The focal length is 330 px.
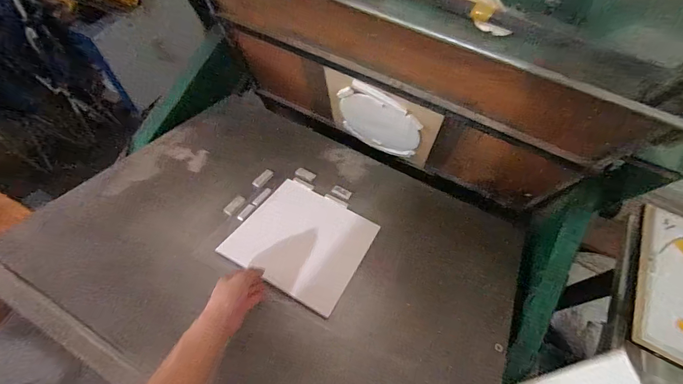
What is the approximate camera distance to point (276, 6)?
735 mm

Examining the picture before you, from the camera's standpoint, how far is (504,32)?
21.29 inches

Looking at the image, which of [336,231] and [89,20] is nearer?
[336,231]

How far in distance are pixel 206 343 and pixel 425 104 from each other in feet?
2.084

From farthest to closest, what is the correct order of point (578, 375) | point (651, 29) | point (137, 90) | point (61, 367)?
1. point (137, 90)
2. point (61, 367)
3. point (651, 29)
4. point (578, 375)

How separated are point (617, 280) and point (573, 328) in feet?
2.194

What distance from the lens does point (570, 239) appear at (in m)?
0.721

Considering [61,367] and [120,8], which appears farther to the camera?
[120,8]

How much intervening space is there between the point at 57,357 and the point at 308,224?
1283 mm

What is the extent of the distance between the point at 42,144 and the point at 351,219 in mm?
1786

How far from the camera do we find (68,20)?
1400 millimetres

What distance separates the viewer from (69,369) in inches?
51.23

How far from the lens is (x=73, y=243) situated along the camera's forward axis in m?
0.672

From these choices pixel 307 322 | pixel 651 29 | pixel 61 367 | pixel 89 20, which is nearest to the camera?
pixel 307 322

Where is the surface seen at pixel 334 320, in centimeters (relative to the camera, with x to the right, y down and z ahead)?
(-1.3, 24.3, 62.3)

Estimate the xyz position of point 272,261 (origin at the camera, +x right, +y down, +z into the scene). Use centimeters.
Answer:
(-13.9, 14.0, 66.4)

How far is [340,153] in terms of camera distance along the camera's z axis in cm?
96.1

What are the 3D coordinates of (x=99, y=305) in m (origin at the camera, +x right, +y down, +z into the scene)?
(-0.495, 0.233, 0.678)

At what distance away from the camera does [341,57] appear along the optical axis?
0.778 m

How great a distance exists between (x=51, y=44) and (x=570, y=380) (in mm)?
1997

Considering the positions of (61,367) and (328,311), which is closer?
(328,311)

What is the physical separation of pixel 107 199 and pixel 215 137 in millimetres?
306

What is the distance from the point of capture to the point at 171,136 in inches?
35.89
